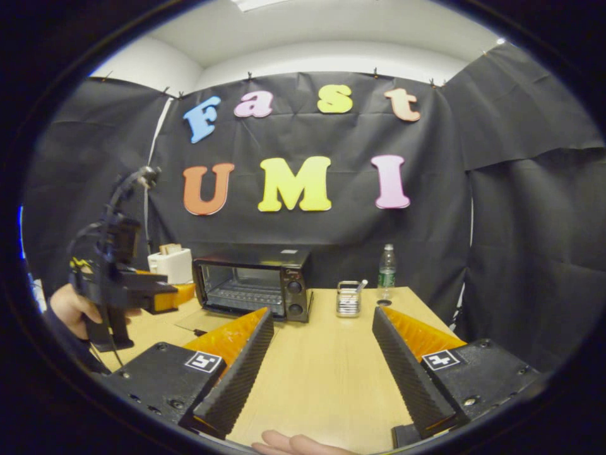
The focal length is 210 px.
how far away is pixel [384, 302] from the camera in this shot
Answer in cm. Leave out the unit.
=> 66
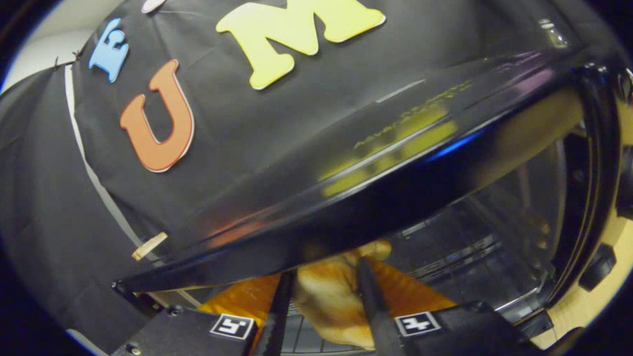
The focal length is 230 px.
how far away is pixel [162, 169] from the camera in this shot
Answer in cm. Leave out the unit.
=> 55
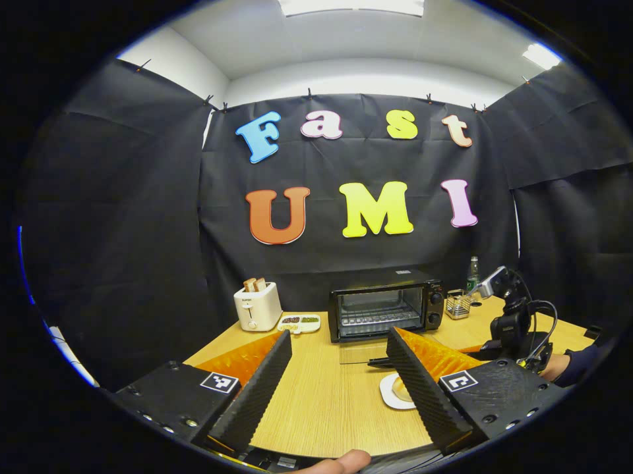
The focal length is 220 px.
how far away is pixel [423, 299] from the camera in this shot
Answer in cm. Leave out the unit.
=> 50
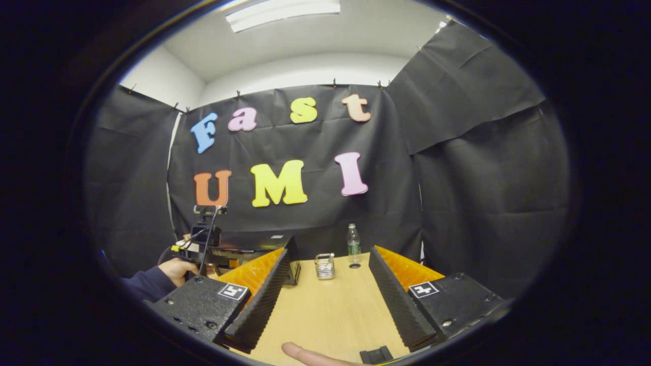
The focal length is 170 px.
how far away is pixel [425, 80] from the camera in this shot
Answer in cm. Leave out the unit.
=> 69
